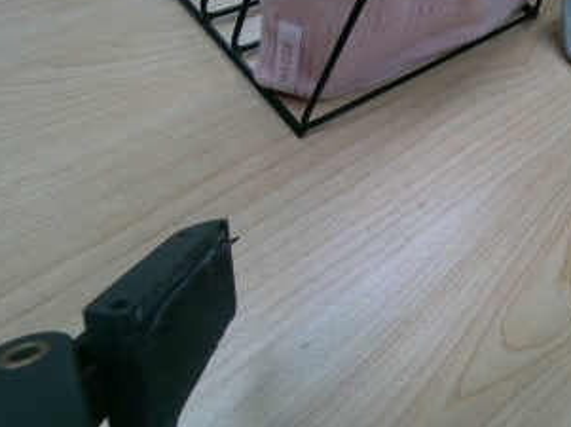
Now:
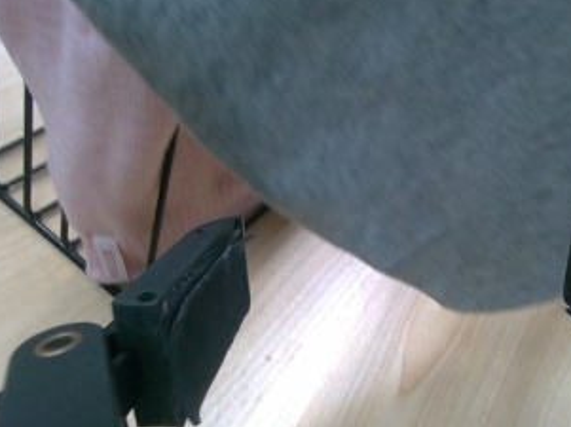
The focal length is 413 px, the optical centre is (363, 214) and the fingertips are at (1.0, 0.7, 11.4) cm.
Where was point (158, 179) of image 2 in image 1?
out of view
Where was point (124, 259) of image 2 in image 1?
[301, 57]
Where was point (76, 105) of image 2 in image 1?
out of view
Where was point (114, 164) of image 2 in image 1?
out of view
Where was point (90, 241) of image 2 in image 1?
[274, 28]
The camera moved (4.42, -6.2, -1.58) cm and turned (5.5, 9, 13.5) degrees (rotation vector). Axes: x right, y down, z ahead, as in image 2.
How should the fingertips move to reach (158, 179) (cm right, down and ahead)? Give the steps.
In image 1: out of view, so can't triangulate
Depth ≈ 16.8 cm
Right of the camera = (x − centre x) × depth ÷ focal length = (158 − 363) × 16.8 ÷ 413 = -8.3 cm
Down from the camera = (y − centre y) × depth ÷ focal length = (179 − 214) × 16.8 ÷ 413 = -1.4 cm
From the fingertips = (right, down, depth) − fingertips = (-8.3, -1.4, 16.8) − (1.0, 0.7, 11.4) = (-9.3, -2.1, 5.4) cm
Between the fingers? no
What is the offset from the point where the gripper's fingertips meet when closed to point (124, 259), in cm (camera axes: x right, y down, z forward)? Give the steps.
In image 1: (301, 57)
Lens distortion: small
Without the rotation = (301, 57) rotated by (-5.5, -9, -13.5) degrees = (205, 121)
Disparity in y = 121 − 259 = -138 px
Pixels from centre = 121 − 214 = -93 px
Depth = (focal length × move down − pixels from centre × move ahead) ÷ disparity = (413 × (-6.2) − (-93) × (-1.58)) ÷ (-138) = (-2560.6 − 146.94) ÷ (-138) = -2707.54 ÷ (-138) = 19.6 cm
Right of the camera = (x − centre x) × depth ÷ focal length = (124 − 363) × 19.6 ÷ 413 = -11.3 cm
Down from the camera = (y − centre y) × depth ÷ focal length = (259 − 214) × 19.6 ÷ 413 = 2.1 cm
From the fingertips = (right, down, depth) − fingertips = (-11.3, 2.1, 19.6) − (1.0, 0.7, 11.4) = (-12.3, 1.4, 8.2) cm
Between the fingers? no
